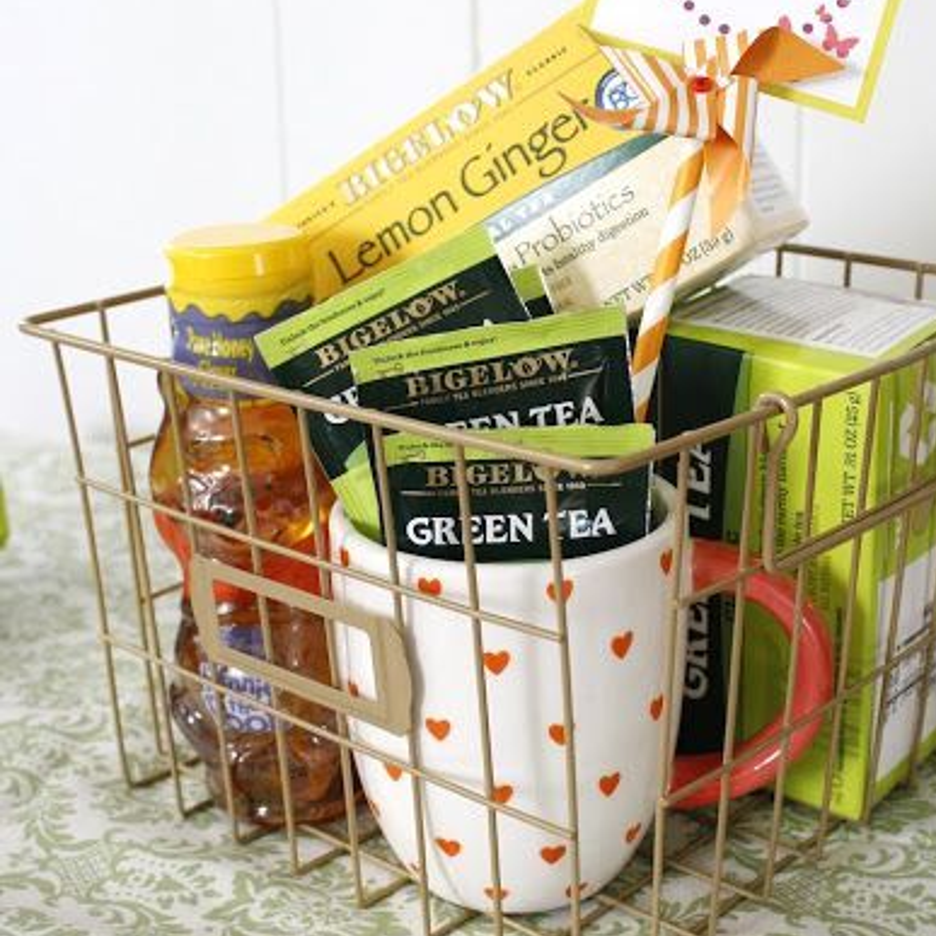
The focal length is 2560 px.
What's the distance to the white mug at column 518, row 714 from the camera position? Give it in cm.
66.6 cm
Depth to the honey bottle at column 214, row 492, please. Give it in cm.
74.1 cm
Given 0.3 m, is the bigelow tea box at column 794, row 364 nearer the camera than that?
No
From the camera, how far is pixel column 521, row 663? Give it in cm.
66.1 cm
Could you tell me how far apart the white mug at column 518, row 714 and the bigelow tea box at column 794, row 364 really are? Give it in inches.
4.8 in
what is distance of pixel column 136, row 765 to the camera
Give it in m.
0.801 m
